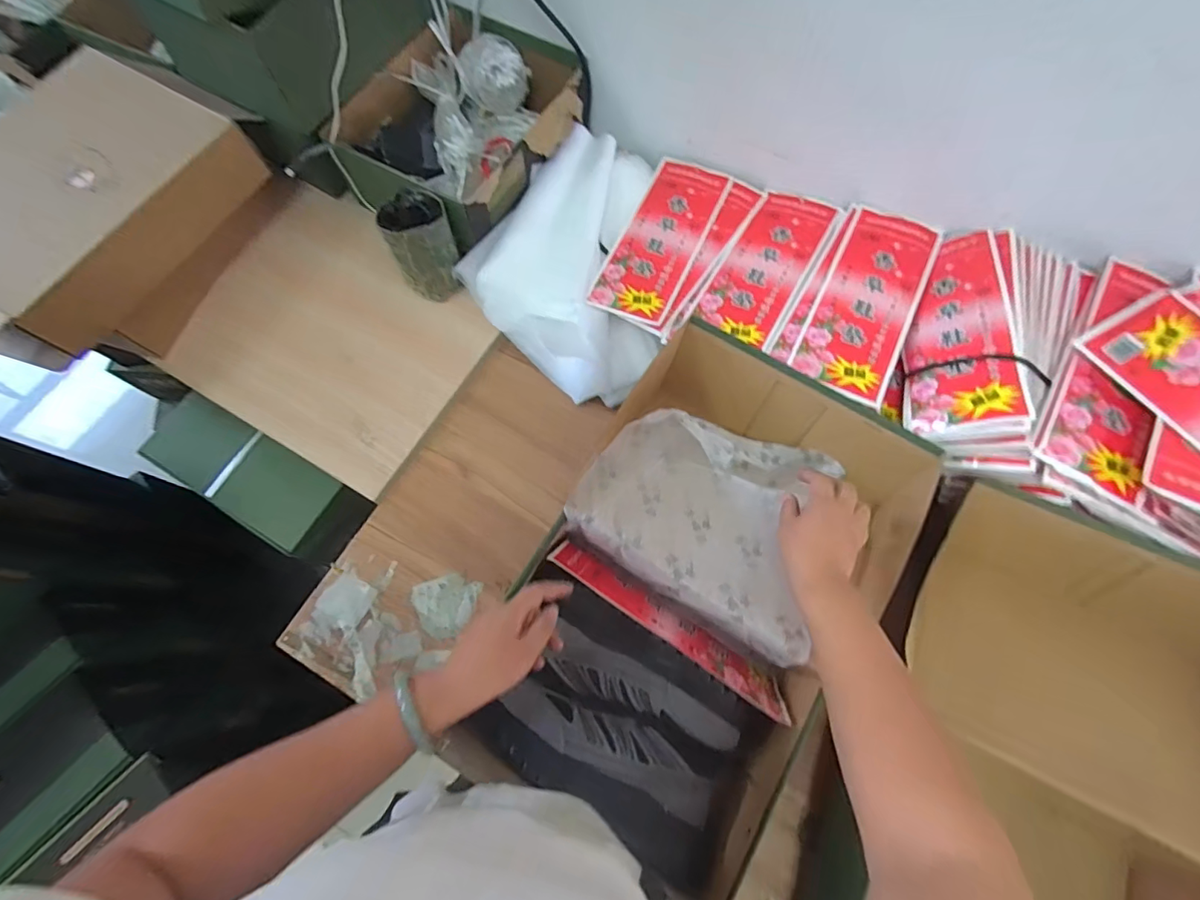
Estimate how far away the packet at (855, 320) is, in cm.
68.4
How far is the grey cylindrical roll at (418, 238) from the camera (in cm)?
72.6
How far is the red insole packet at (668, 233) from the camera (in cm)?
77.1
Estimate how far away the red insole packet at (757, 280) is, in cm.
72.9
